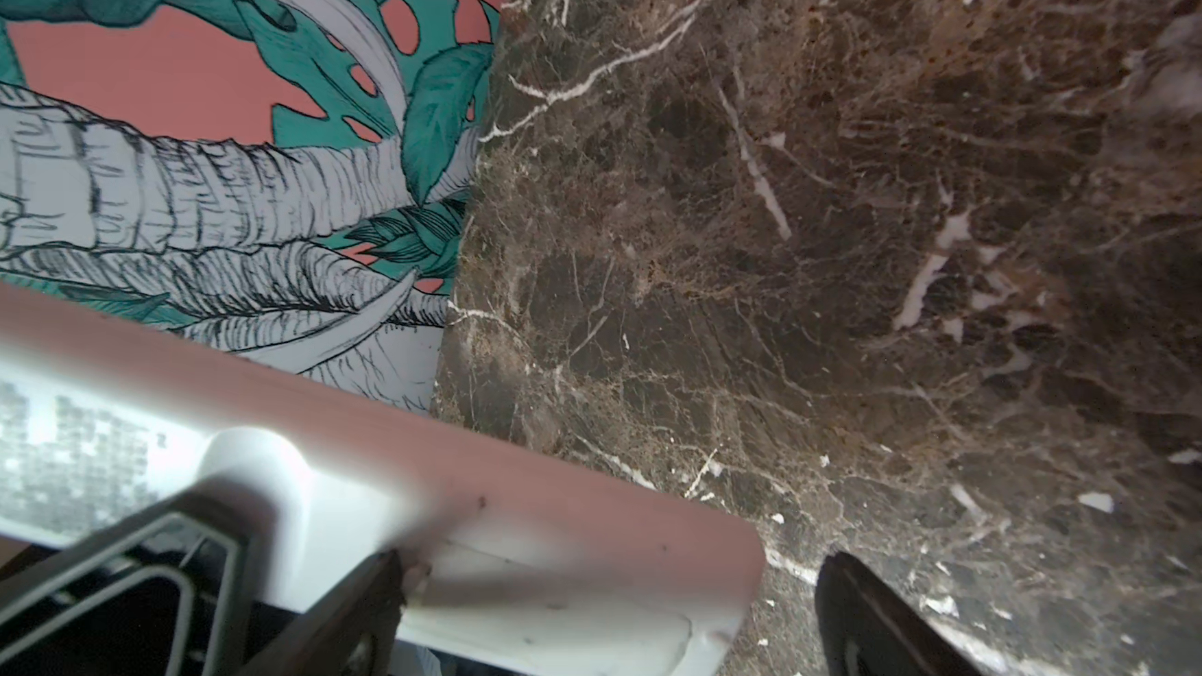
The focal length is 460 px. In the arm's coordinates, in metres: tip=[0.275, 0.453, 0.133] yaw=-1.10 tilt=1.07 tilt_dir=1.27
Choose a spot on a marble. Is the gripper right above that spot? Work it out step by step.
Marble: pixel (865, 259)
Spot straight below the gripper: (600, 574)
Offset right in the picture ≈ 0.011 m
Offset up in the picture ≈ 0.082 m
Picture right, in the arm's axes = (cos(yaw), sin(yaw)) = (cos(-1.10), sin(-1.10)) = (0.454, -0.891)
Picture up, in the arm's axes = (-sin(yaw), cos(yaw)) = (0.891, 0.454)
Move = offset right × picture right + offset up × picture up = 0.011 × (0.454, -0.891) + 0.082 × (0.891, 0.454) = (0.078, 0.027) m
Target = tip + move = (0.275, 0.453) + (0.078, 0.027) = (0.353, 0.480) m
Length of the move = √(0.078² + 0.027²) = 0.083 m
Lined up (within 0.02 m)? 0.083 ≥ 0.02, so no
